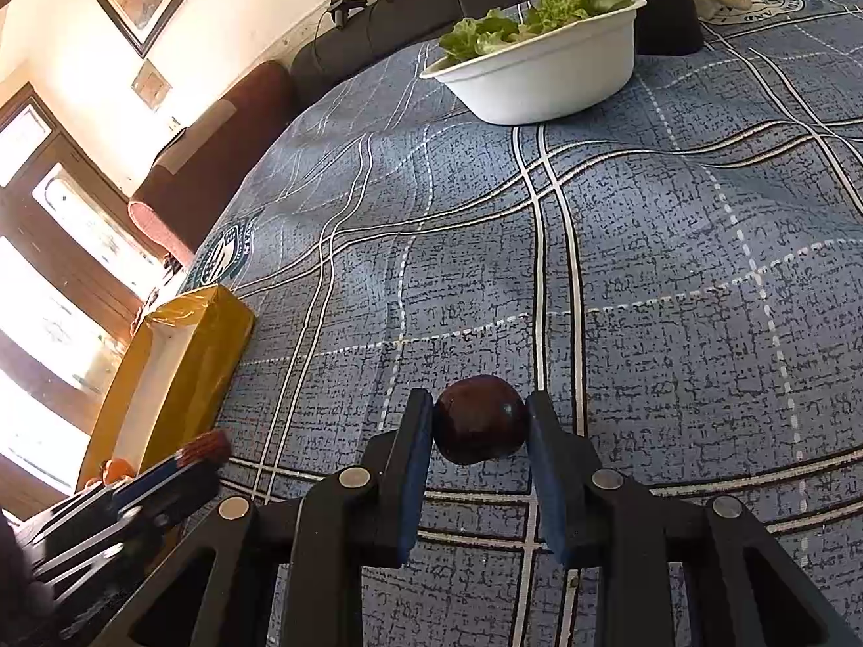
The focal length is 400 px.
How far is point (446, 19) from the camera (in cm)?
113.6
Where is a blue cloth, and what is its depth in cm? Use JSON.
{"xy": [745, 271], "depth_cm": 11.9}
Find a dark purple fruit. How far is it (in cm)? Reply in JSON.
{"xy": [479, 416], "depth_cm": 11.3}
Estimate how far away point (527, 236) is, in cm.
19.1
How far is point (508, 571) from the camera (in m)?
0.105
